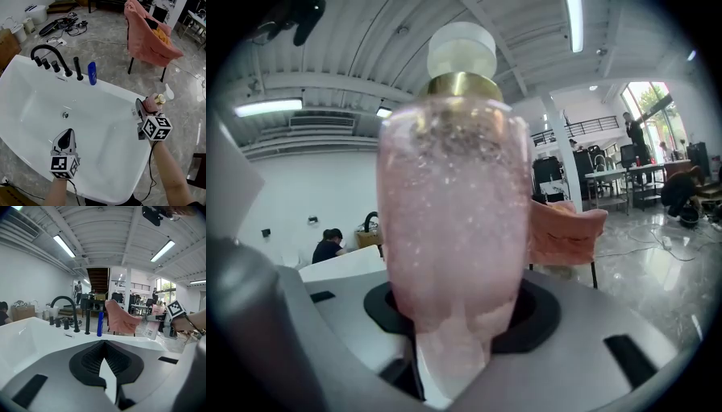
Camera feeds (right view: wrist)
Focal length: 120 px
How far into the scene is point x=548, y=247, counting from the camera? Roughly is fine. 0.65 meters
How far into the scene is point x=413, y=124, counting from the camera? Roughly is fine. 0.04 meters
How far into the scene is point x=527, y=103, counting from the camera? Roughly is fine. 2.13 meters
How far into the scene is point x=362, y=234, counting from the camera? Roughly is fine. 1.66 meters
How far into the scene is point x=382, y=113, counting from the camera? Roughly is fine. 1.56 meters
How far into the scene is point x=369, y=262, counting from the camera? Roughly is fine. 0.86 meters
